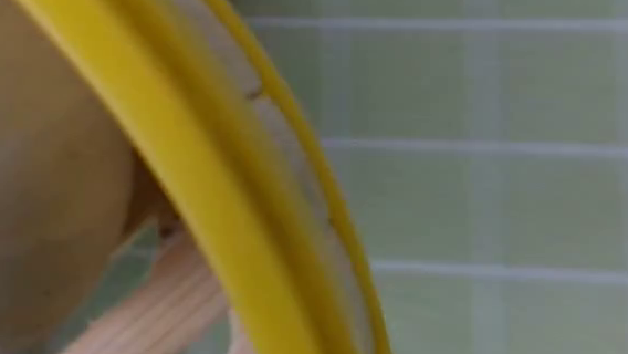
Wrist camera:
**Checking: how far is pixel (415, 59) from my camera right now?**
approx. 32.8 centimetres

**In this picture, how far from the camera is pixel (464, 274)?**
approx. 31.6 centimetres

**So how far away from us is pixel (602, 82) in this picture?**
approx. 31.6 centimetres

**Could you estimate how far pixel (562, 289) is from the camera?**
approx. 31.0 centimetres

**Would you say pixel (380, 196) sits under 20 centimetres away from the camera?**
no

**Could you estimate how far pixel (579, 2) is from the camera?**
approx. 32.1 centimetres

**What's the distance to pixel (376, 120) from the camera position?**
approx. 32.8 centimetres

